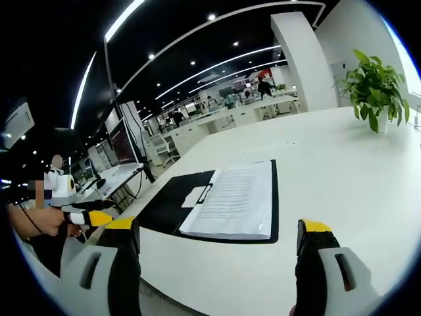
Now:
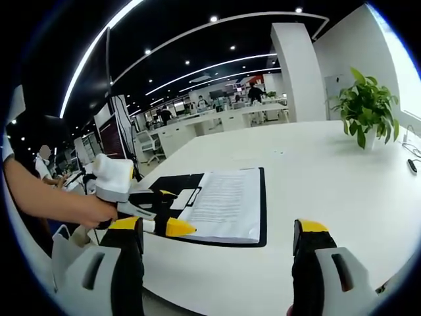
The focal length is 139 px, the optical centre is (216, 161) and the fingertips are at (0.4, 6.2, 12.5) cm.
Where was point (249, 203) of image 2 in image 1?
[260, 197]
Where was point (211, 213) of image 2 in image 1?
[221, 209]
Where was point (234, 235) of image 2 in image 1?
[243, 231]
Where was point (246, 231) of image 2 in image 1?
[256, 226]
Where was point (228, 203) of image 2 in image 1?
[238, 198]
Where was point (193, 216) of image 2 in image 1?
[202, 213]
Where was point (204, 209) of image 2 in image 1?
[214, 206]
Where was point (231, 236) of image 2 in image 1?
[240, 232]
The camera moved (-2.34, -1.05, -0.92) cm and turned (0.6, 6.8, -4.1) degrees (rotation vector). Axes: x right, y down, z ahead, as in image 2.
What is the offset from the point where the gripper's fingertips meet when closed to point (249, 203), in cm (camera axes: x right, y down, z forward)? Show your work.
In image 1: (260, 197)
Lens distortion: small
Corrected for the turn = (260, 197) rotated by (-0.6, -6.8, 4.1) degrees = (240, 200)
Disparity in x = 240 - 249 = -9 px, too small to triangulate
Depth: about 33.5 cm
Right of the camera: about 8.5 cm
Down from the camera: about 10.8 cm
From the fingertips = (right, down, depth) - fingertips = (8.5, 10.8, 33.5) - (0.4, 6.2, 12.5) = (8.1, 4.6, 21.0) cm
Between the fingers? no
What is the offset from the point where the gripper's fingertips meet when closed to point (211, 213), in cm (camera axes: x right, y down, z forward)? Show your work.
In image 1: (221, 209)
Lens distortion: small
Corrected for the turn = (221, 209) rotated by (-0.6, -6.8, 4.1) degrees = (201, 210)
Disparity in x = 201 - 211 = -10 px
Pixels from centre = 201 - 216 = -15 px
Depth = (focal length * move right - pixels from centre * move ahead) / disparity = (139 * (-2.34) - (-15) * (-0.92)) / (-10) = (-325.26 - 13.8) / (-10) = -339.06 / (-10) = 33.9 cm
Right of the camera: about -1.2 cm
Down from the camera: about 13.5 cm
From the fingertips = (right, down, depth) - fingertips = (-1.2, 13.5, 33.9) - (0.4, 6.2, 12.5) = (-1.6, 7.3, 21.4) cm
Between the fingers? no
